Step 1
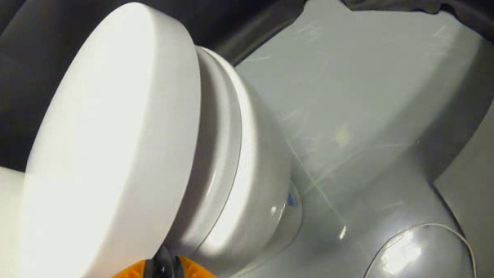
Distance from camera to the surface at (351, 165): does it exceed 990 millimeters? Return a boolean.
false

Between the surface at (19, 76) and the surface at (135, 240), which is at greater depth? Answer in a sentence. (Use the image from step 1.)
The surface at (19, 76) lies farther out.

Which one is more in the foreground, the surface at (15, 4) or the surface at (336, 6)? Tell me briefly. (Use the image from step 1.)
The surface at (15, 4), by the look of it.

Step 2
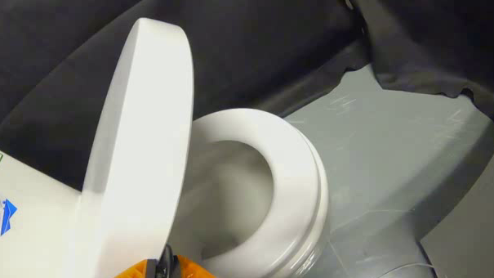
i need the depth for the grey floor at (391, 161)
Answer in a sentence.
That's 668 millimeters.

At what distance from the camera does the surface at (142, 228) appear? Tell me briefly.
Roughly 122 millimeters.

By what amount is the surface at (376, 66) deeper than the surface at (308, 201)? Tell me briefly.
Roughly 546 millimeters.

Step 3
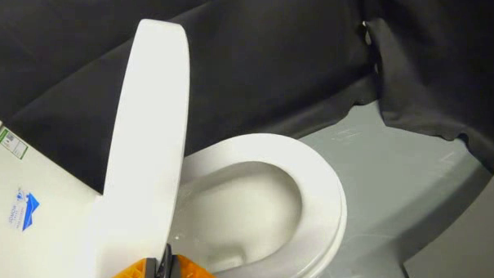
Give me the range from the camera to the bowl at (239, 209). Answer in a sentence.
The bowl at (239, 209) sits about 536 millimeters away.

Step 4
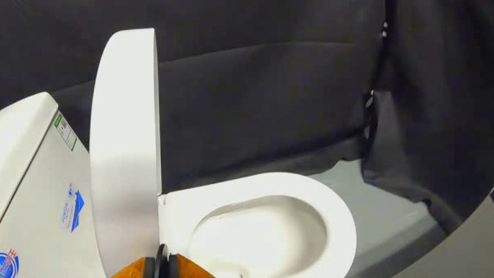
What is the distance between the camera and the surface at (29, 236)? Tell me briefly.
215 millimeters from the camera.

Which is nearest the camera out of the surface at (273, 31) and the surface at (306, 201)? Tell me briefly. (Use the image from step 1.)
Closer: the surface at (306, 201)

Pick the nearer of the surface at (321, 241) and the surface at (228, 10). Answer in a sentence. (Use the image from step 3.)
I'd say the surface at (321, 241).

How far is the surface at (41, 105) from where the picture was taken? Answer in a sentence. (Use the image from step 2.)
I'd estimate 567 millimeters.

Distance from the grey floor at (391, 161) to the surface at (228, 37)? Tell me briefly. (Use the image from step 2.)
About 585 millimeters apart.

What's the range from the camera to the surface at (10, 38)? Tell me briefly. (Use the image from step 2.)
Roughly 418 millimeters from the viewpoint.

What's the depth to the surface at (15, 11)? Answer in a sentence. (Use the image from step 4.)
The depth is 383 millimeters.

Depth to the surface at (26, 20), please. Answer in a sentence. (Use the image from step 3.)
I'd estimate 422 millimeters.

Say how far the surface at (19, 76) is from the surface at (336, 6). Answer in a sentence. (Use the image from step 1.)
That's roughly 921 millimeters.

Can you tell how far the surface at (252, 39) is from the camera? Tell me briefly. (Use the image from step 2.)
Looks like 731 millimeters.

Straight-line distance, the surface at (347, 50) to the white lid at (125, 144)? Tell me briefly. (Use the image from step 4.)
Roughly 927 millimeters in a straight line.

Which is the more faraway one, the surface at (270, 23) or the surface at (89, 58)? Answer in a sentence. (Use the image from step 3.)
The more distant is the surface at (270, 23).

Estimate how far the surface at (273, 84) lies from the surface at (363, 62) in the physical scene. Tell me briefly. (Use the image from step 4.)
Roughly 411 millimeters in a straight line.

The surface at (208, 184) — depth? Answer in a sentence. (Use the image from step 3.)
The camera is 499 millimeters from the surface at (208, 184).

